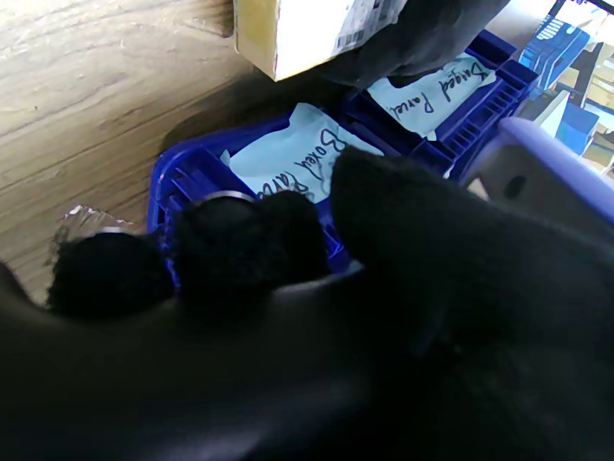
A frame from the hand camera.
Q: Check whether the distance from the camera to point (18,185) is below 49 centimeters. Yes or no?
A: yes
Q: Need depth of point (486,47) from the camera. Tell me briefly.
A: Roughly 45.7 centimeters.
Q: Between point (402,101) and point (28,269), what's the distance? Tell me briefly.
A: approx 37.8 centimeters
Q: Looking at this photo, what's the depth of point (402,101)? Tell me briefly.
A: Roughly 43.9 centimeters.
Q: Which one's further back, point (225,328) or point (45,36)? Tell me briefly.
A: That's point (45,36).
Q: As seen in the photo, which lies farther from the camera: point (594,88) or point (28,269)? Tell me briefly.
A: The more distant is point (594,88).
